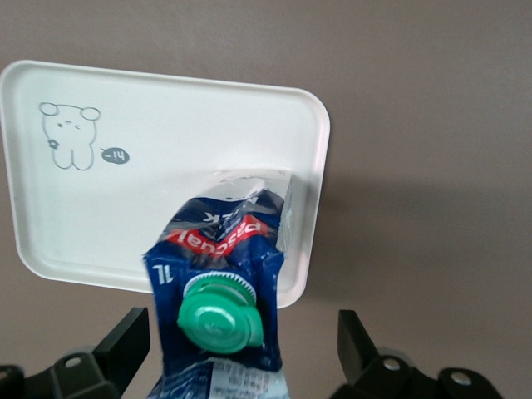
Q: Before grasping the tray at (x=166, y=166), should you move the gripper right? Return a boolean.
A: False
Q: Tell me how to nudge the arm so it's aiming right at the carton at (x=224, y=249). Report lengths in inches.
A: Needs 0.4 in to the left and 1.5 in up to point at the carton at (x=224, y=249).
Q: would 10 in of forward travel leave the gripper short of the tray at (x=166, y=166)
Return a boolean.
A: False
Q: What's the distance to the carton at (x=224, y=249) from the camera position, in inches?
A: It's 6.1 in away.
